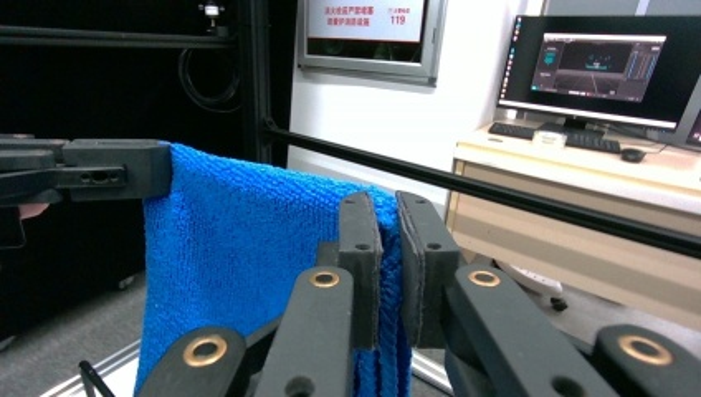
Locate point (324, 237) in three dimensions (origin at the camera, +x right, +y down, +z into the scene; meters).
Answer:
(-0.009, 0.014, 0.128)

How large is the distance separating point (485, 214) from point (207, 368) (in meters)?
1.380

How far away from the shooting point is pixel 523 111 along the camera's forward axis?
1.507 meters

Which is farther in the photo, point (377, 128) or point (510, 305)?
point (377, 128)

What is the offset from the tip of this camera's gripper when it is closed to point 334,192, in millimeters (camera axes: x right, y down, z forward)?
(-14, -8, 10)

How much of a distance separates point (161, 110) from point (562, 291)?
186.3 cm

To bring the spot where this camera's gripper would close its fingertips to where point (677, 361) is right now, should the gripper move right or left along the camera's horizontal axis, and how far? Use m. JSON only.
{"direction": "right", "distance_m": 0.038}

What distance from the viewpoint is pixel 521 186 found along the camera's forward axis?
1.178 meters

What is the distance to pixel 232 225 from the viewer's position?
16.5cm

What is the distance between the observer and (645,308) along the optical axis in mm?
1100

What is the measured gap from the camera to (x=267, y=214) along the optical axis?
14.9 centimetres

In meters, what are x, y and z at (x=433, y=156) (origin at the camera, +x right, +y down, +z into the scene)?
(0.312, -0.155, 1.331)

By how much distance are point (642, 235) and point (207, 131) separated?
4.663ft

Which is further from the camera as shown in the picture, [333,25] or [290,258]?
[333,25]

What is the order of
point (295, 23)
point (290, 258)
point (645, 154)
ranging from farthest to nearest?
point (295, 23) → point (645, 154) → point (290, 258)

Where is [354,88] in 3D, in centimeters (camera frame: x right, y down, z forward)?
(2.0, -44.3, 145.1)

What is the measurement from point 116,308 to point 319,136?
3.718ft

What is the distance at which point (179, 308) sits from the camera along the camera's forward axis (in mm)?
181

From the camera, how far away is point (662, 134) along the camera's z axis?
4.149ft

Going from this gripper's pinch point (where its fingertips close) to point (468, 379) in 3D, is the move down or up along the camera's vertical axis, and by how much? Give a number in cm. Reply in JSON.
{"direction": "down", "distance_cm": 2.6}

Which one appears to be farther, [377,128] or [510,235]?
[377,128]

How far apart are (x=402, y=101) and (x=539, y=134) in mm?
490

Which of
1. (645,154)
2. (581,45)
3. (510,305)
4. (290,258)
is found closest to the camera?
(510,305)

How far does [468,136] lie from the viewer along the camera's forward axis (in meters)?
1.326

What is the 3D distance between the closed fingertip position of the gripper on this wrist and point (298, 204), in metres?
0.035

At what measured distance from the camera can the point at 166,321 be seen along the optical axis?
0.603 feet

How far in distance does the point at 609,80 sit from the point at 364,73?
890 mm
